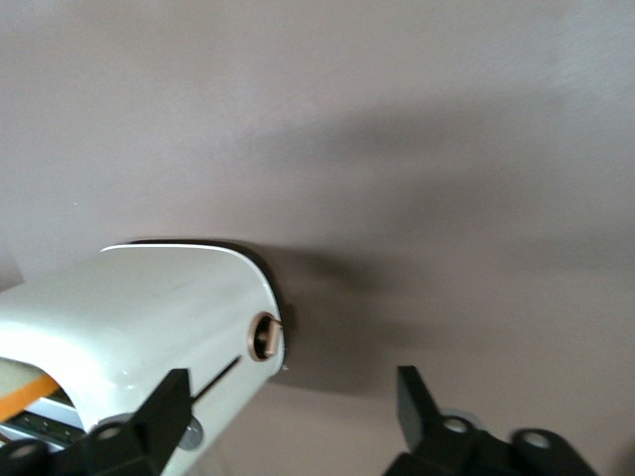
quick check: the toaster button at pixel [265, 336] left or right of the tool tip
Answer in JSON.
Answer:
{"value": "left"}
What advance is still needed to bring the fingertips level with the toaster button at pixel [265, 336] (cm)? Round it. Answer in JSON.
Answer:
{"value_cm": 15}
